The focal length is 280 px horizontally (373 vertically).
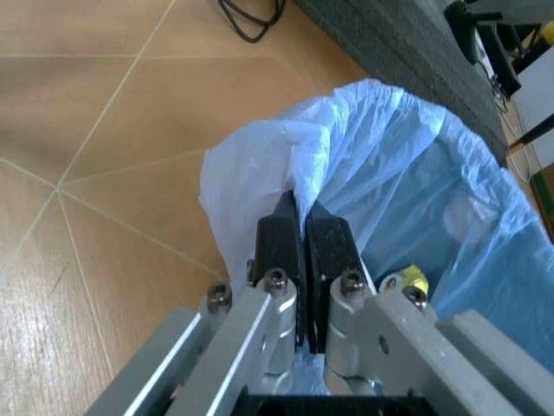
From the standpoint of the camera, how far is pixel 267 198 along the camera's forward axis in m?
0.13

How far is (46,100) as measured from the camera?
339 millimetres

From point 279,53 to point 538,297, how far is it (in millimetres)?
542

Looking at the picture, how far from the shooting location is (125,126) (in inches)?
14.88

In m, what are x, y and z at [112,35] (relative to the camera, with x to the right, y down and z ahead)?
(-0.241, -0.194, 0.417)

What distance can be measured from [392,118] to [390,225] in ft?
0.26

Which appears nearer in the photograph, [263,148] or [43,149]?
[263,148]

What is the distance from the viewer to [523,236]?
188 mm

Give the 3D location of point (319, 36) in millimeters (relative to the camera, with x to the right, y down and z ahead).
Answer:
(120, -331, 720)

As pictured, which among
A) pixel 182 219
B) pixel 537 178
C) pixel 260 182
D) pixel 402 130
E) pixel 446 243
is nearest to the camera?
pixel 260 182

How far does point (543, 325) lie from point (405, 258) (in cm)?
8.9

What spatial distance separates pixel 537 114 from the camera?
145.4cm

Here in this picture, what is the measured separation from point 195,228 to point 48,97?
0.21m

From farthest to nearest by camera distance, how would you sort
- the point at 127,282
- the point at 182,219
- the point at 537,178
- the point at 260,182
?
the point at 537,178, the point at 182,219, the point at 127,282, the point at 260,182

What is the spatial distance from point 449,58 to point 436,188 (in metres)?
0.85

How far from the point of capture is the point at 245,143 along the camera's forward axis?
0.14 metres

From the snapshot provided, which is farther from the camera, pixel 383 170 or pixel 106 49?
pixel 106 49

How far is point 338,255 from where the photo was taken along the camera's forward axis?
0.304ft

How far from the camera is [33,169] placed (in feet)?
1.01

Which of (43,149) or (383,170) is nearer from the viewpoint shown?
(383,170)

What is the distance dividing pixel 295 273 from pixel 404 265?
188mm

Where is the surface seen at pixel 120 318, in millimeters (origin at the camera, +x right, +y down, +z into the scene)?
(-165, 90, 302)

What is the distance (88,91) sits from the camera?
36.9 cm
